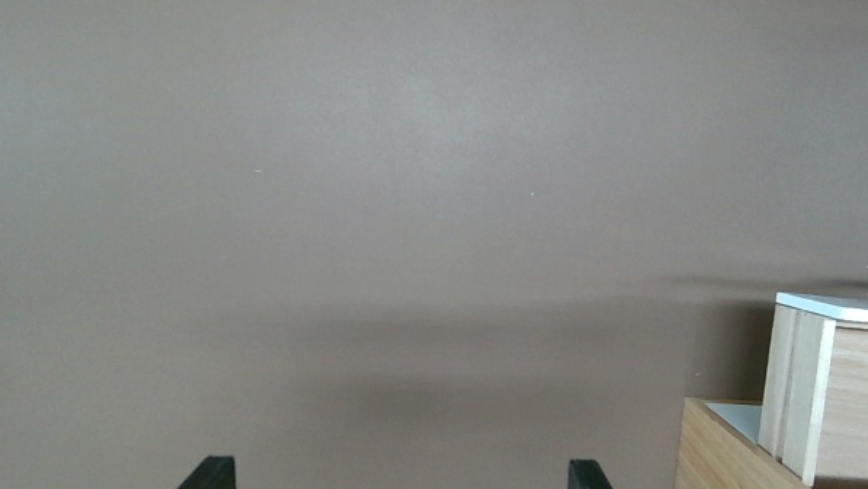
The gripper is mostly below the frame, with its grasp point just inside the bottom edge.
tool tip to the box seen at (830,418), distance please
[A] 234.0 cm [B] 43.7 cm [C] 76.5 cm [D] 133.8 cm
B
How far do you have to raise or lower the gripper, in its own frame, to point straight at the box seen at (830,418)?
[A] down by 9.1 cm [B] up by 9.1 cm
A
